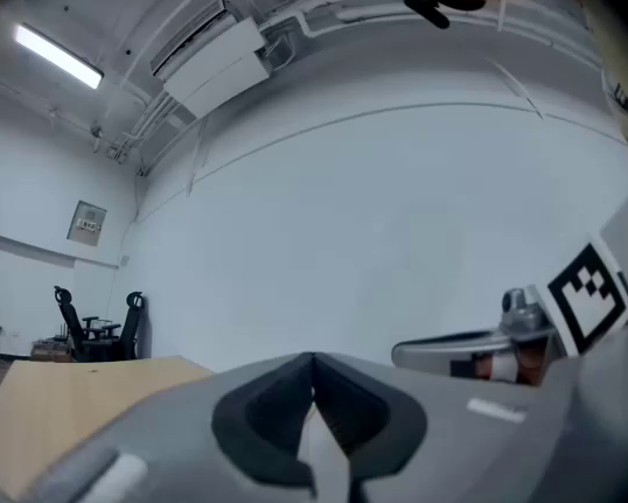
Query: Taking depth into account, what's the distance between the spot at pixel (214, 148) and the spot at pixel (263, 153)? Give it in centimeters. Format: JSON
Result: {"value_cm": 77.2}
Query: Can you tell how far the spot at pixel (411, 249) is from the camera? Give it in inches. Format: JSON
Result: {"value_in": 23.0}
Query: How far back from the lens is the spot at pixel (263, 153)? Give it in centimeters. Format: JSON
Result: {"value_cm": 104.6}
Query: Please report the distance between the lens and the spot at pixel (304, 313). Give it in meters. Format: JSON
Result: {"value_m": 0.660}
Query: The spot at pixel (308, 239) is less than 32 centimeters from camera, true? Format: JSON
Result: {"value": false}
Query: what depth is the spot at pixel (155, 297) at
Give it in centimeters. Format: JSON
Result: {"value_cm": 116.1}
